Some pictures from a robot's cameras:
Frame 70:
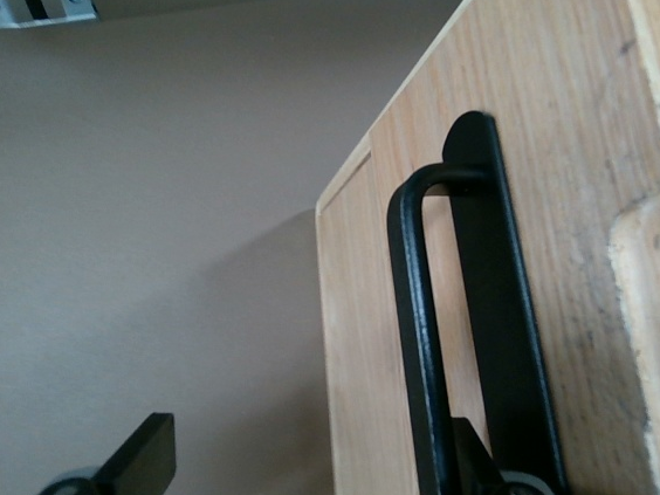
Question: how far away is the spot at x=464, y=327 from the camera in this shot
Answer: 0.157 m

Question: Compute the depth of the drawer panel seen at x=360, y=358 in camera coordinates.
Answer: 0.277 m

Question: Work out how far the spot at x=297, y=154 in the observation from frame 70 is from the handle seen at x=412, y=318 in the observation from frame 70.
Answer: 0.288 m

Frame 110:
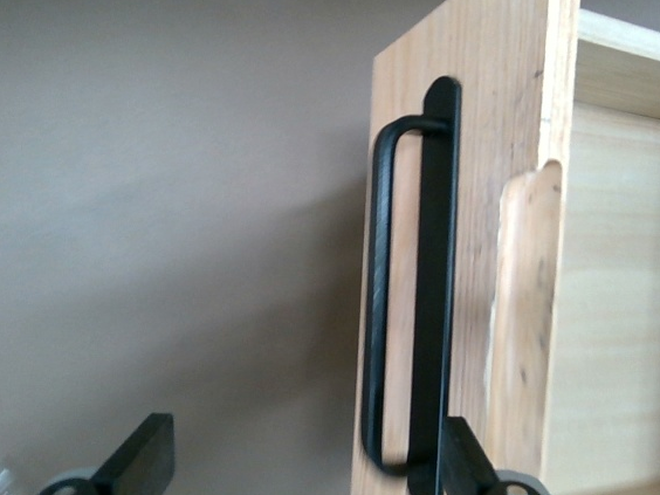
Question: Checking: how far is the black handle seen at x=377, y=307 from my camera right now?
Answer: 0.179 m

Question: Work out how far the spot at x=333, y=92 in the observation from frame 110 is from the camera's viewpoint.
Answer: 0.441 m

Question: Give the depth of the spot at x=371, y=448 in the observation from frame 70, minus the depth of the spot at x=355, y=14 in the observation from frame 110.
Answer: -0.184 m

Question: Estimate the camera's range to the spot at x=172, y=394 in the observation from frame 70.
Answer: 0.324 m

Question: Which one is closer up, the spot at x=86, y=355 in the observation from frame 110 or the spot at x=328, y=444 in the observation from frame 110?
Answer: The spot at x=86, y=355 in the observation from frame 110

